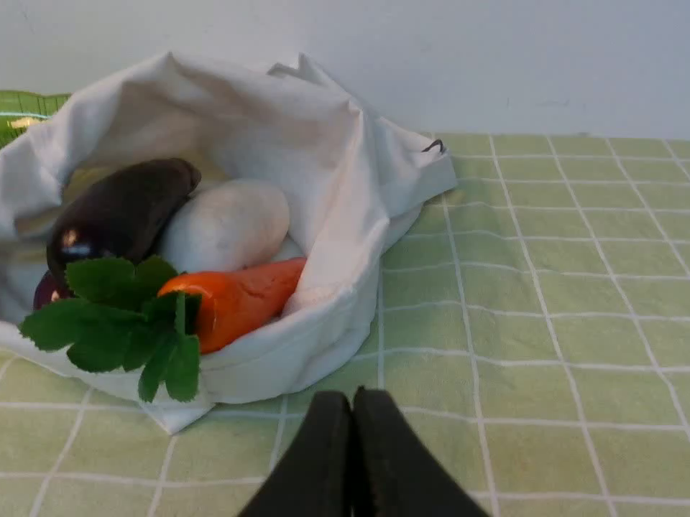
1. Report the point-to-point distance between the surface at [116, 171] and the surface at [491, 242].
24.9 cm
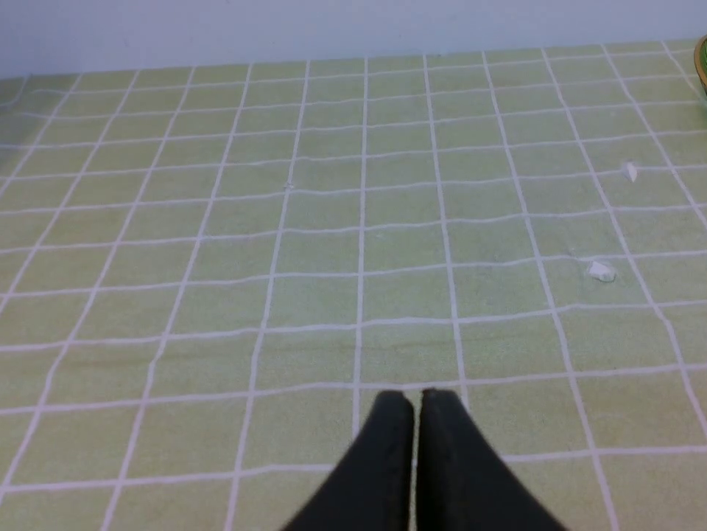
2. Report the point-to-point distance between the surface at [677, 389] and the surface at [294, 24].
41.6 cm
